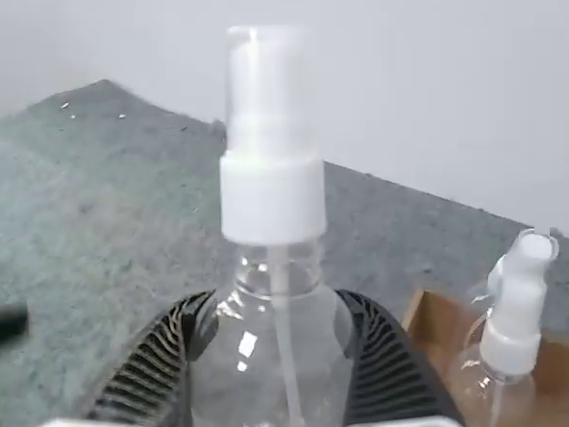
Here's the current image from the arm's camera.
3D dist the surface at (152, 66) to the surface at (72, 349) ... 530 millimetres
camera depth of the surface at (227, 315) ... 109 millimetres
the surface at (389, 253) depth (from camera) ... 484 millimetres
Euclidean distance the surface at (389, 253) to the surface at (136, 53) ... 571 millimetres
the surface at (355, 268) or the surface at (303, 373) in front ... the surface at (303, 373)
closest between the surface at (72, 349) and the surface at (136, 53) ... the surface at (72, 349)
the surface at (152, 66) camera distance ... 761 millimetres
